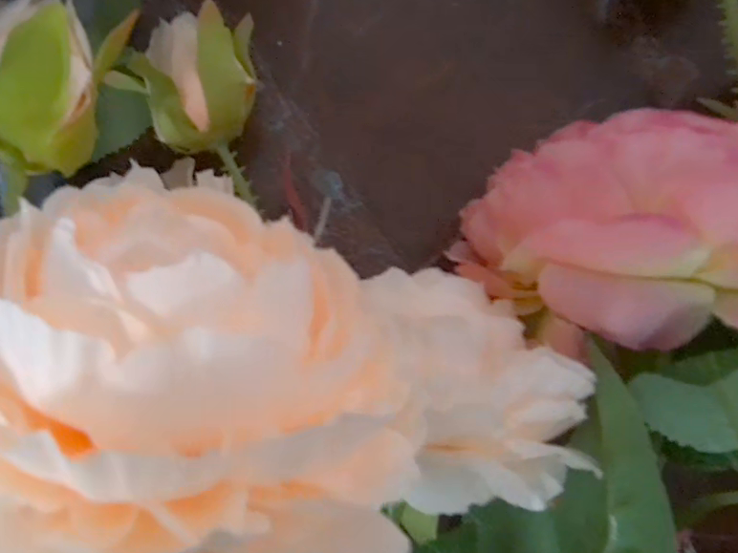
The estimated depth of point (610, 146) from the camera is 14 centimetres.
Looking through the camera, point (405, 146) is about 19 centimetres away.
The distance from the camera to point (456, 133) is 20 centimetres.
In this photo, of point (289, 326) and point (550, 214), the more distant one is point (550, 214).
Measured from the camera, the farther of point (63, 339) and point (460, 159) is point (460, 159).
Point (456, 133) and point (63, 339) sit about 14 centimetres from each other.
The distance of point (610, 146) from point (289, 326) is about 8 centimetres.
